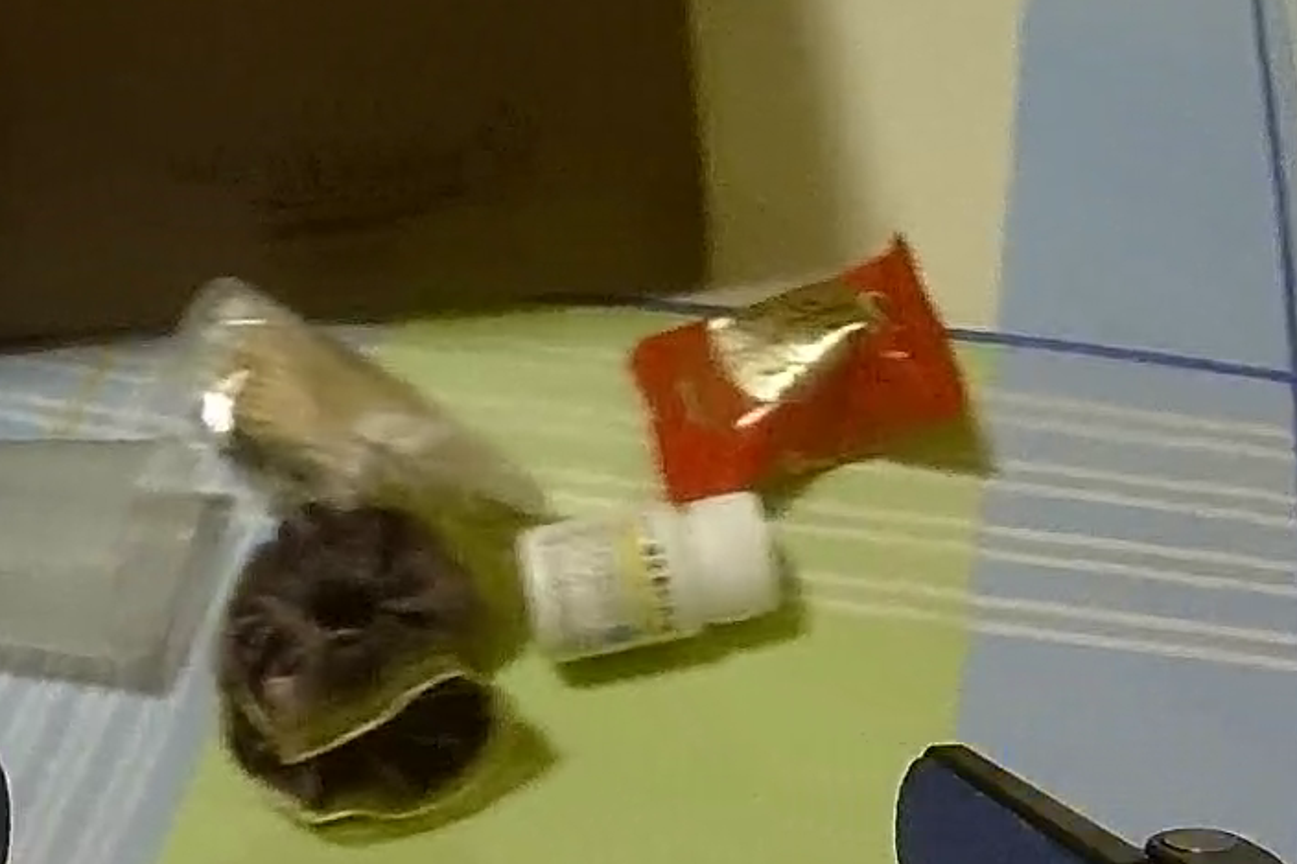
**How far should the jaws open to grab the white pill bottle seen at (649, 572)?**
0.027 metres.

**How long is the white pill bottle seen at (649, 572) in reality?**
0.050 metres.

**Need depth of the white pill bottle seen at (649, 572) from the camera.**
0.257 metres.

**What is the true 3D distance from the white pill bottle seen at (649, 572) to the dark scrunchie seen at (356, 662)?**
0.058 metres.

